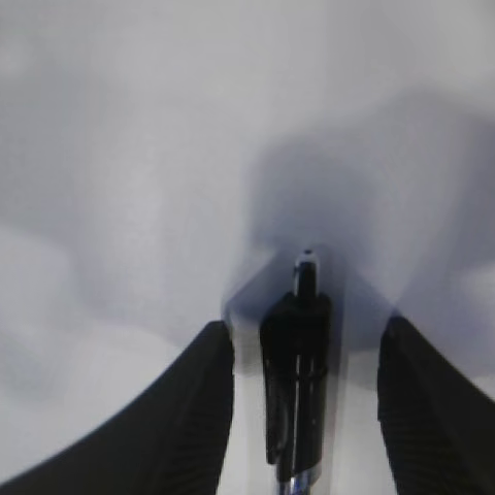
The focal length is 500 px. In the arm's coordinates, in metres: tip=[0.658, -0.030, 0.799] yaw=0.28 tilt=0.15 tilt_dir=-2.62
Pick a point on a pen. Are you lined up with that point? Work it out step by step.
Pen: at (297, 387)
Going straight down, the gripper lands at: (301, 333)
Gap right in the image ~ 0.000 m
Gap up in the image ~ -0.008 m
Image right, in the arm's axes = (cos(yaw), sin(yaw)) = (cos(0.28), sin(0.28)) = (0.961, 0.276)
Image up, in the arm's axes = (-sin(yaw), cos(yaw)) = (-0.276, 0.961)
Move = gap right * image right + gap up * image up = 0.000 * (0.961, 0.276) + (-0.008) * (-0.276, 0.961) = (0.002, -0.008) m
Target = tip + move = (0.658, -0.030) + (0.002, -0.008) = (0.660, -0.038) m
Length of the move = sqrt(0.002**2 + (-0.008)**2) = 0.008 m
Lined up (within 0.02 m)? 0.008 < 0.02, so yes
